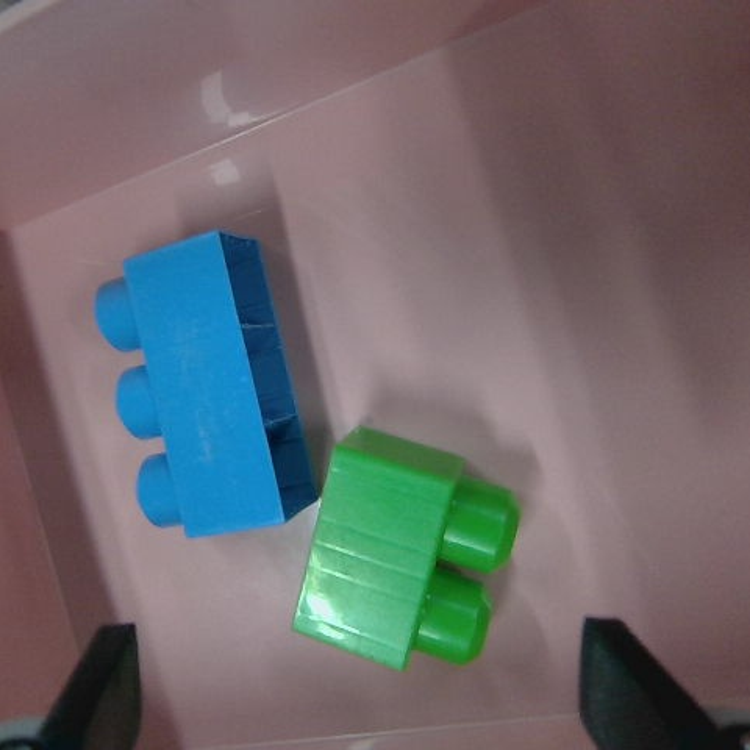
**Question:** If a reach ended at the green block @ x=400, y=511 instead of the blue block @ x=210, y=391, which way must the arm go to fix it, right or left?
Options: left | right
**Answer:** left

**Question:** If a tape measure were stretched from the green block @ x=400, y=511 to the blue block @ x=210, y=391, which way would it unroll in the image, left or right?
Options: right | left
**Answer:** left

